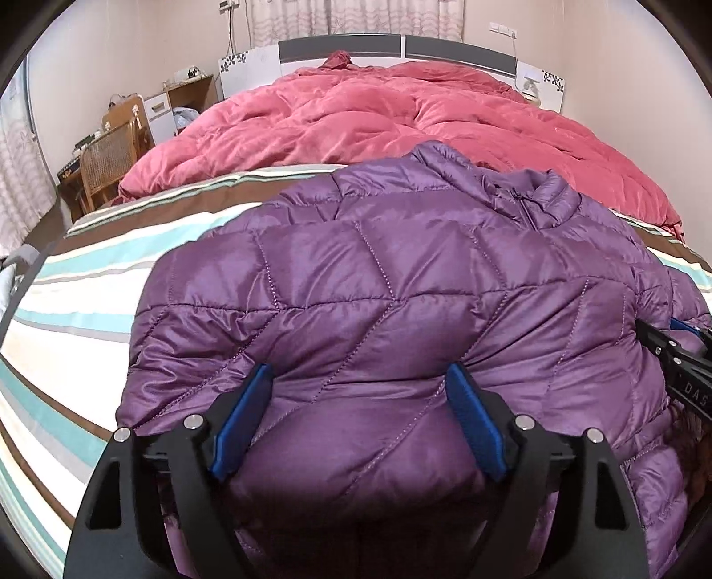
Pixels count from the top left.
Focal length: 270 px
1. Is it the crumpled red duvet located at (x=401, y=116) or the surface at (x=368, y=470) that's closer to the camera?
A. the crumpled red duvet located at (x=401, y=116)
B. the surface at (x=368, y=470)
B.
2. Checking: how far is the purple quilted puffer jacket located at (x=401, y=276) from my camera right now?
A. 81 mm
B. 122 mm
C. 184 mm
B.
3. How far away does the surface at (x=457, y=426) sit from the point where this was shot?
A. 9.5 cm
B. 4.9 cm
A.
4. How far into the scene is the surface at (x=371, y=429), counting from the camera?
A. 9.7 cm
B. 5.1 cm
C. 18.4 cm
A.
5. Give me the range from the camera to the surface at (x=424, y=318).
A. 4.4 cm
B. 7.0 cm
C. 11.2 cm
C.
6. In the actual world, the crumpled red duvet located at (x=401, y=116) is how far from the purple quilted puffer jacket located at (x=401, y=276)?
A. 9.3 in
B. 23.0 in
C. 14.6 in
B.
